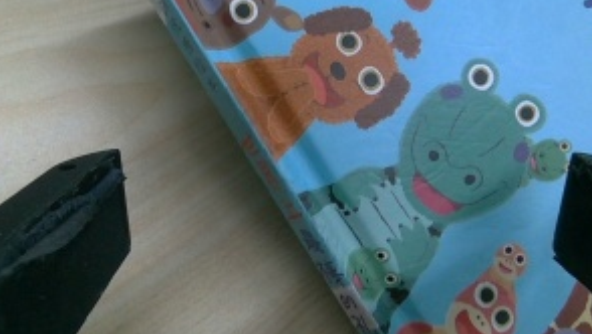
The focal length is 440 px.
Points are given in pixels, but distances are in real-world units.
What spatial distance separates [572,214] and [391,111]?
0.038m

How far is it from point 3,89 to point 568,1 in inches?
5.74

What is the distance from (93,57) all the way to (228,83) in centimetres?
6.9

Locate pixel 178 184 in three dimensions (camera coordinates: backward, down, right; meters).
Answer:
(-0.127, 0.005, -0.034)

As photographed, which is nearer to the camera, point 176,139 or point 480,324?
point 480,324

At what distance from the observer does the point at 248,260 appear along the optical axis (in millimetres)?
126

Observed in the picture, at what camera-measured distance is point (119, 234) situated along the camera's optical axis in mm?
83

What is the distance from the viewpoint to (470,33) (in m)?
0.092

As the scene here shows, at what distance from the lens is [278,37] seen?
0.089 meters

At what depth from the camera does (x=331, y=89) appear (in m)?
0.089

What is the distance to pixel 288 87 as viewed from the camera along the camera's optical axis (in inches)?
3.47

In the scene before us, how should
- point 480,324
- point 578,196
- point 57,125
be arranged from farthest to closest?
point 57,125, point 480,324, point 578,196

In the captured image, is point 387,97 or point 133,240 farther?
point 133,240

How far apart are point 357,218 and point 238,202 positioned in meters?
0.046

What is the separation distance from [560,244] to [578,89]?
3.6cm

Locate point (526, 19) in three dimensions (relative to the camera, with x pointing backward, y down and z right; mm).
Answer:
(-93, -33, 51)

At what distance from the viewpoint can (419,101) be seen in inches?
3.57

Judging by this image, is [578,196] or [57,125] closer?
[578,196]

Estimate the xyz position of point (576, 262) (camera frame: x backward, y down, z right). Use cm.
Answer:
(-7.9, 1.7, 5.1)

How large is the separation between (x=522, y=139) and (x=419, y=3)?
1.44 inches

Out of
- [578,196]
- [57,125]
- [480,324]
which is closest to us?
[578,196]

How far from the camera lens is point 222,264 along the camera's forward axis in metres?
0.123

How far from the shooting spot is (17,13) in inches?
5.14
